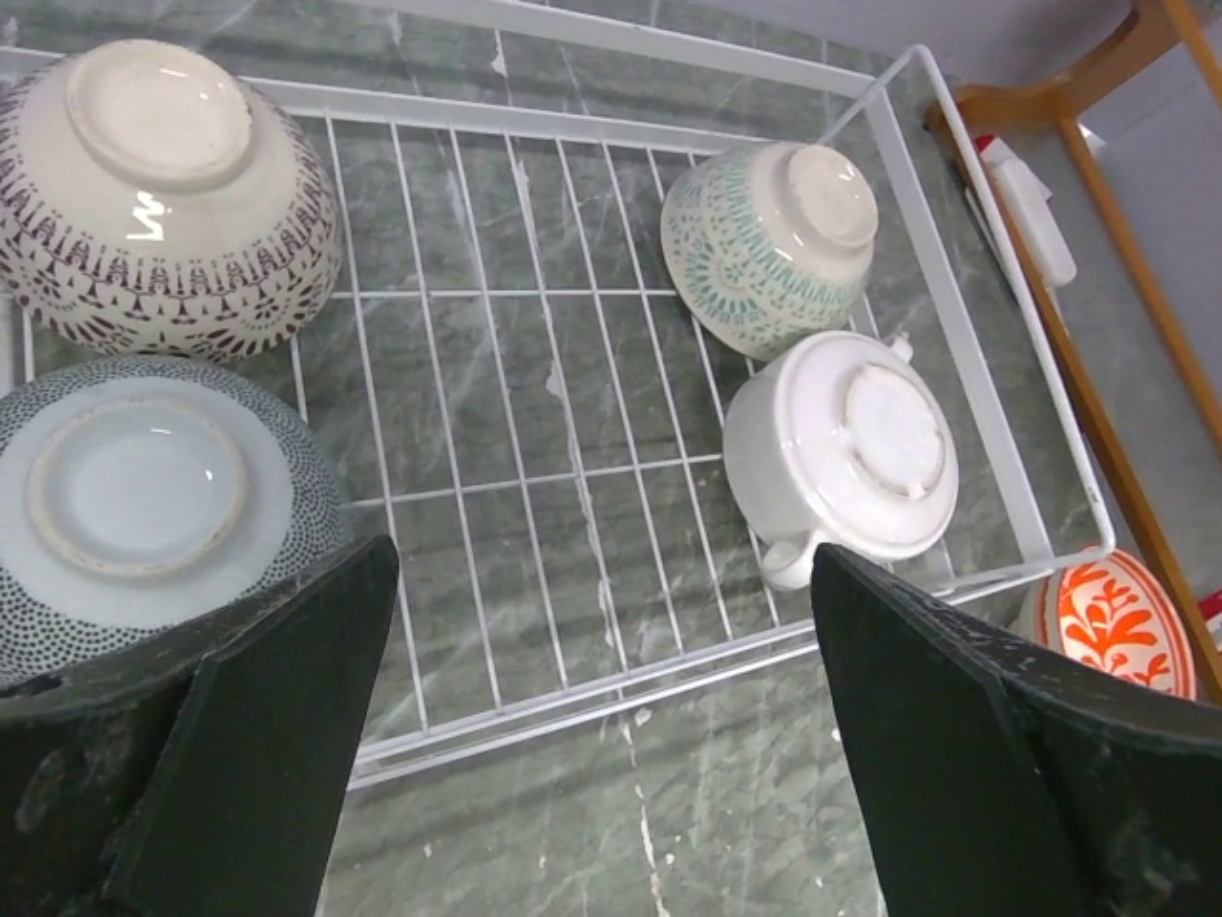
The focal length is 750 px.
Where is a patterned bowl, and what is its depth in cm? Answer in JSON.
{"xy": [770, 228], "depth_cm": 33.1}
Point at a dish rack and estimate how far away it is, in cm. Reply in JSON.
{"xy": [562, 644], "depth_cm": 33.1}
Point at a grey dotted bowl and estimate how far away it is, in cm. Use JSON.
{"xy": [41, 639], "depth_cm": 18.1}
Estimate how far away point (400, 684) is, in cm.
29.7
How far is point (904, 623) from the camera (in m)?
0.102
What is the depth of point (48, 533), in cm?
17.7
